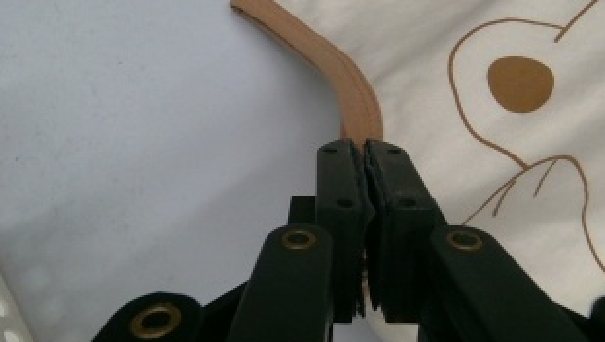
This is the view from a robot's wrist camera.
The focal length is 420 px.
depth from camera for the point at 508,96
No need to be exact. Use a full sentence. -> The camera sees the point at 508,96 at a depth of 17 cm.
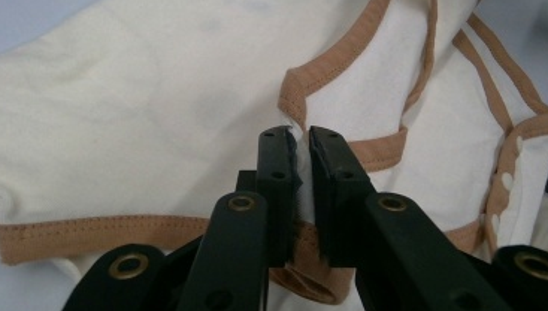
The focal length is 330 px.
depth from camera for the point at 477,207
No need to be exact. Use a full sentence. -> The camera sees the point at 477,207 at a depth of 16 cm.
